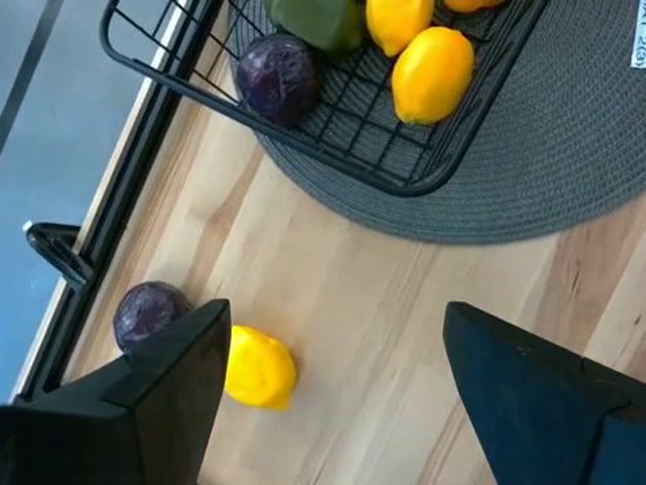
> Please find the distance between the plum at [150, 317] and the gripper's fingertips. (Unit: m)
0.248
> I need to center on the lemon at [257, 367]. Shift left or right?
left
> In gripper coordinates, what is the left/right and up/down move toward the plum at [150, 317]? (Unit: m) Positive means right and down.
(-0.127, 0.103)
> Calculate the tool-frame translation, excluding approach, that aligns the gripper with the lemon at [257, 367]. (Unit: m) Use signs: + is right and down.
(-0.045, 0.127)
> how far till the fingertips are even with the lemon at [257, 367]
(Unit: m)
0.160
